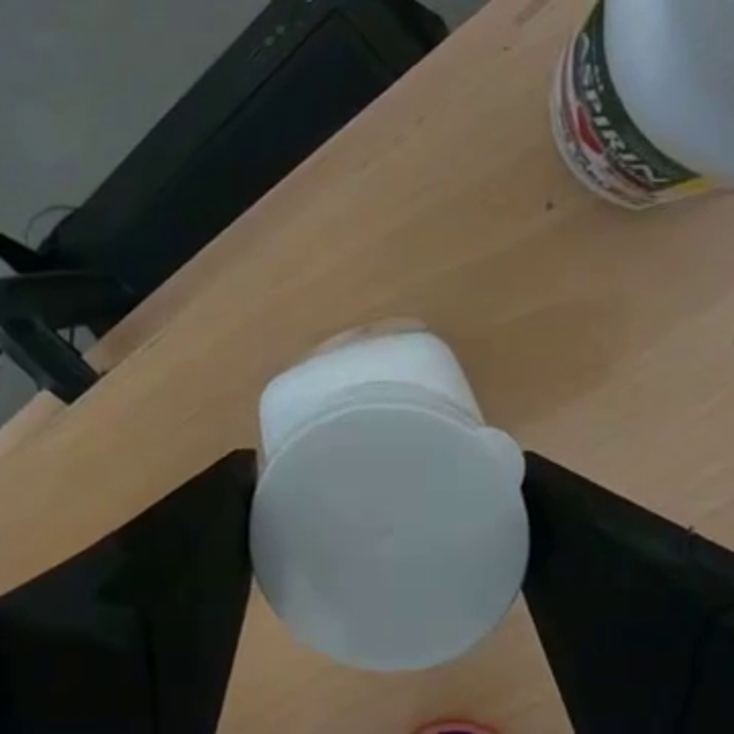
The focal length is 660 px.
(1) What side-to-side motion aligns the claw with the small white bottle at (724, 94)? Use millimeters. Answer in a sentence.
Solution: I need to move sideways to line up with the small white bottle at (724, 94), and the move is 38 millimetres right.
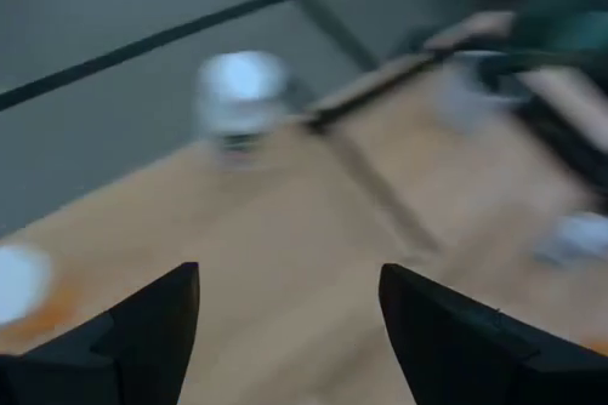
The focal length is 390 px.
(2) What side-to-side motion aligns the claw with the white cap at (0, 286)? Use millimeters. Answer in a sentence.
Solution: I need to move sideways to line up with the white cap at (0, 286), and the move is 170 millimetres left.
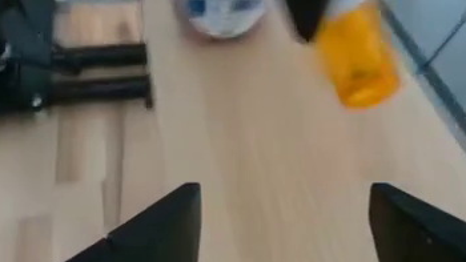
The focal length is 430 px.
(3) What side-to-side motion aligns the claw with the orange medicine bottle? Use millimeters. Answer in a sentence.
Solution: I need to move sideways to line up with the orange medicine bottle, and the move is 48 millimetres right.
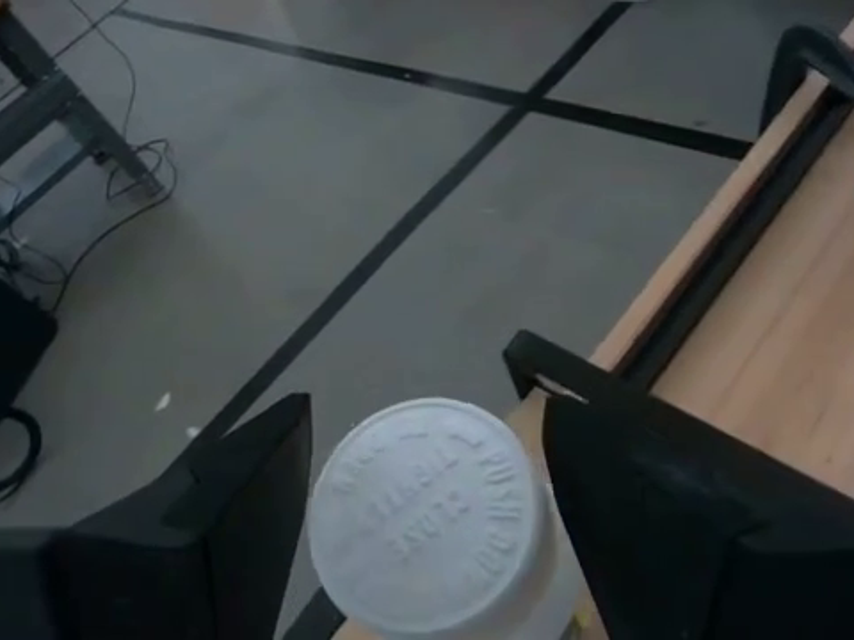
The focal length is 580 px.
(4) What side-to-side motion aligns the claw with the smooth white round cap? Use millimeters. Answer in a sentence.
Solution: I need to move sideways to line up with the smooth white round cap, and the move is 3 millimetres left.
